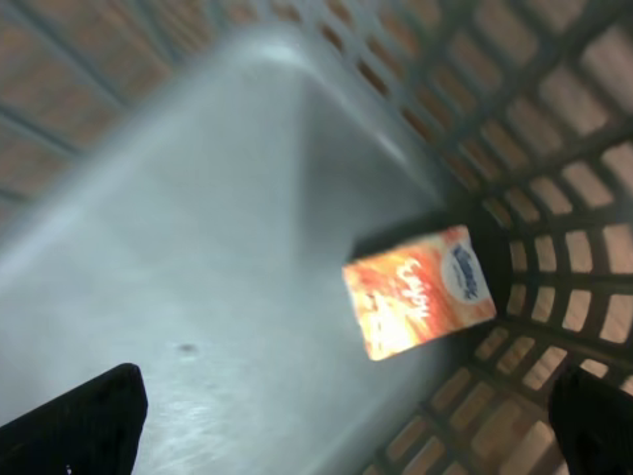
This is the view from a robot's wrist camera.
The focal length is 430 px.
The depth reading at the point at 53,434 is 7.2 cm.
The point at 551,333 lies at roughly 19.7 cm from the camera.
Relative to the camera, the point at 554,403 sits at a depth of 9.0 cm.
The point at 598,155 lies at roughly 15.3 cm from the camera.
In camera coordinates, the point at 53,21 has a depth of 16.1 cm.
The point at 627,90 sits 12.7 cm from the camera.
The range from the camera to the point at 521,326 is 21.8 cm.
